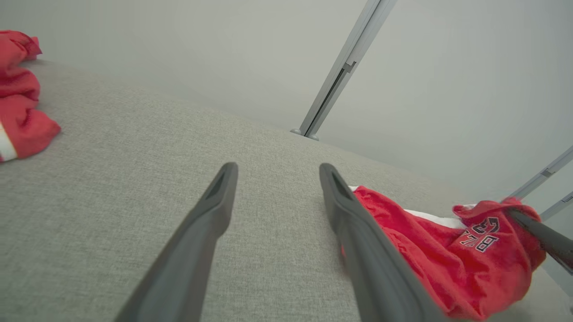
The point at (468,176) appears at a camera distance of 93.6 cm.
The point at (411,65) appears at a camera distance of 65.5 cm.
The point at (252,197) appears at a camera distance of 23.7 cm.
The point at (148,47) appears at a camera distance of 56.3 cm.
